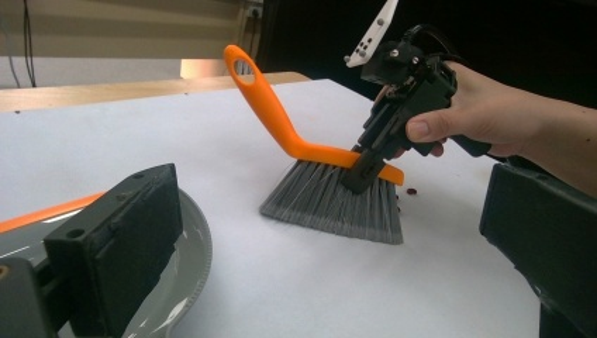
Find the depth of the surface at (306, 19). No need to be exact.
52 in
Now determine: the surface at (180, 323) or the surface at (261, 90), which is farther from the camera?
The surface at (261, 90)
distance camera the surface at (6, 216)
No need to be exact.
8 in
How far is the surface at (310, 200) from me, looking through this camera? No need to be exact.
11 in
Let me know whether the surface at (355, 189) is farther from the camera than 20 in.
No
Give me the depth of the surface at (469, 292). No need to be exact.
11 in
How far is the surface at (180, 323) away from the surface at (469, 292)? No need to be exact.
9 in
